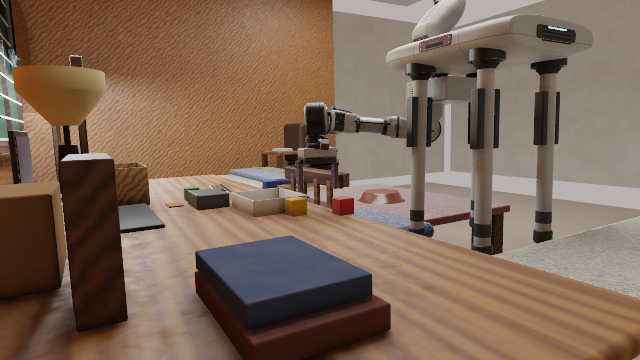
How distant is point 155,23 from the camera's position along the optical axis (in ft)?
15.44

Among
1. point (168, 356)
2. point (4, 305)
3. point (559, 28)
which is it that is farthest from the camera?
point (559, 28)

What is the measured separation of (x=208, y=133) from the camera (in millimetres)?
5125

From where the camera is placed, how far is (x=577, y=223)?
13.329ft

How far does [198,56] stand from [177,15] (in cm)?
51.1

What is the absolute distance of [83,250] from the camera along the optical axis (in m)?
0.51

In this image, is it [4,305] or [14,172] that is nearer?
[4,305]

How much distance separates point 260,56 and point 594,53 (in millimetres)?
5392

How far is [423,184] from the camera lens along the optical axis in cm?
139.3

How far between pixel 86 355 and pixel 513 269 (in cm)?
65.2

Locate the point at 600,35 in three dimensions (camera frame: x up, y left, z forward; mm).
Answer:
(2311, -4486, 6441)

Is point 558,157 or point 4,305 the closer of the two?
point 4,305

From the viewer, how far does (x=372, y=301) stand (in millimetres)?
502

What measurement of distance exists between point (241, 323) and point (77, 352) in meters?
0.20

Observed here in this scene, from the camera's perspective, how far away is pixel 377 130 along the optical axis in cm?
156.2

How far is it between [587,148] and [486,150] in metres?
6.90

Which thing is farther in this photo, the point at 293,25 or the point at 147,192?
the point at 293,25

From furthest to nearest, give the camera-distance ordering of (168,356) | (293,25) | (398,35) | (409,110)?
(398,35) → (293,25) → (409,110) → (168,356)

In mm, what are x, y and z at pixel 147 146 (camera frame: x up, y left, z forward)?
(398, 2048, 4782)

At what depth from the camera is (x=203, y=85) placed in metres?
5.04

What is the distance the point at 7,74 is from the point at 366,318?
381.7cm

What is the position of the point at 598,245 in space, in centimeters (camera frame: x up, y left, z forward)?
(-15.6, -66.5, 96.1)

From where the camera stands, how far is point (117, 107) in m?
4.59
